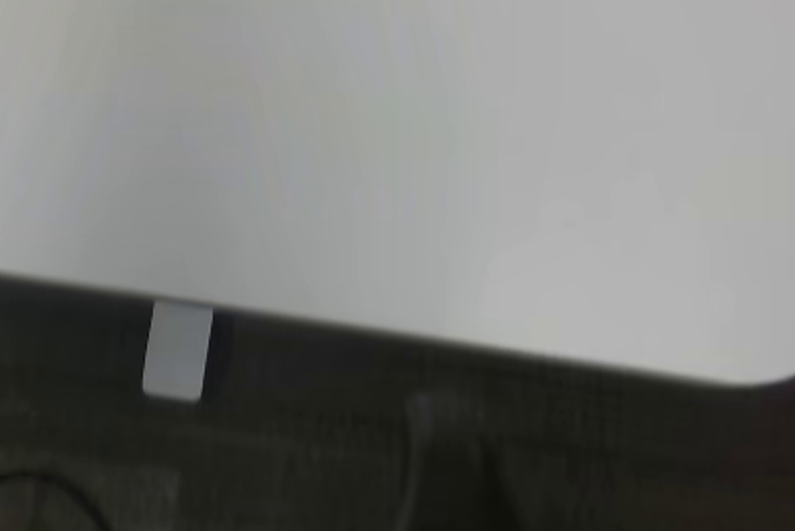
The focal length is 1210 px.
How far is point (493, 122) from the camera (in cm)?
46.8
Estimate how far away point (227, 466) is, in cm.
121.0
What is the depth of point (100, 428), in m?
1.220
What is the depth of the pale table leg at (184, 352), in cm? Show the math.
True size ≈ 6.1 cm
Opposite edges: (147, 347), (208, 356)
Size in pixels = √((208 − 147)² + (356 − 347)²) = 62 px
Distance from the camera = focal length × true size ÷ size in pixels = 1210 × 6.1 ÷ 62 = 119.0 cm
